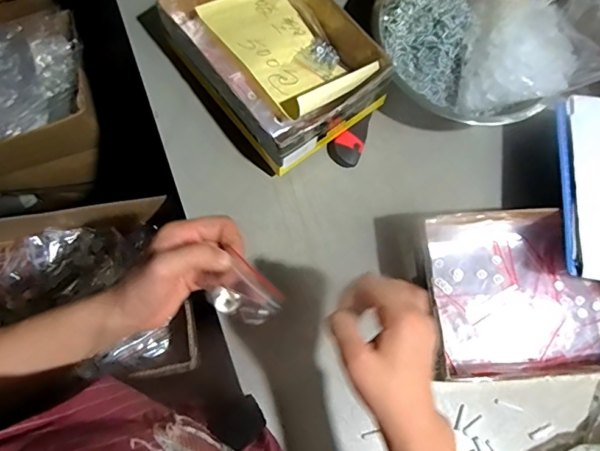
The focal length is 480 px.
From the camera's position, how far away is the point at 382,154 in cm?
62.1

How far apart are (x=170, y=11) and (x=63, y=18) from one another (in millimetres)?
445

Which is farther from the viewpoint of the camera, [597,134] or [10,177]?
[10,177]

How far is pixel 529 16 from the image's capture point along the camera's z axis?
0.600 metres

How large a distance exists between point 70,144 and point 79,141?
18mm

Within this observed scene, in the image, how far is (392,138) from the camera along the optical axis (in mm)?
628

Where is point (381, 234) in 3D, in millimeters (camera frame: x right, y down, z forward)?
(100, 11, 601)

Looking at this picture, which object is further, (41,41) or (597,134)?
(41,41)

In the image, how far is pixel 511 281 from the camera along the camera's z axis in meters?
0.561

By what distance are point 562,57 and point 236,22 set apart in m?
0.400

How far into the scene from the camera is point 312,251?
23.02 inches

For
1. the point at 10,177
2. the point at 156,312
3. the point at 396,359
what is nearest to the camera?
the point at 396,359

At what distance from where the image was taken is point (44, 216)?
61.6cm

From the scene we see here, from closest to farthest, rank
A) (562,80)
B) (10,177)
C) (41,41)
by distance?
1. (562,80)
2. (41,41)
3. (10,177)

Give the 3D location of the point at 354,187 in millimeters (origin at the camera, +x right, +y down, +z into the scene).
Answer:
(68, -47, 610)

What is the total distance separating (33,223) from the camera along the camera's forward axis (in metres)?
0.617

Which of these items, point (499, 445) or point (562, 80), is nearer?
point (499, 445)

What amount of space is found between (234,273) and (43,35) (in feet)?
2.468

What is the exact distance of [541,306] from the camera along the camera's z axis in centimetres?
55.6

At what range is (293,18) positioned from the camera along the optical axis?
0.634 metres

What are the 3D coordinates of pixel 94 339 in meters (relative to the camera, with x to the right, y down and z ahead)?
(-0.174, 0.096, 0.389)

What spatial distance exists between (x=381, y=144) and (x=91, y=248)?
1.414 feet

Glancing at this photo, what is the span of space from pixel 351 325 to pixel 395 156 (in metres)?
0.318
